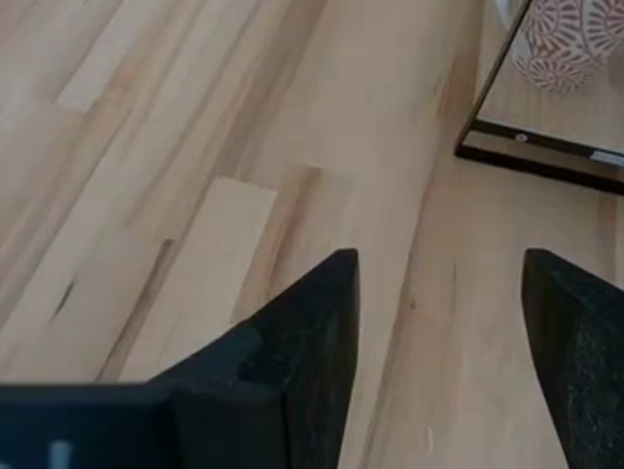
TCP approach distance the mug seen at <591, 13>:
9.6 inches
left-right and up-down from the gripper axis to the mug seen at <591, 13>:
Right 3.9 inches and up 1.3 inches
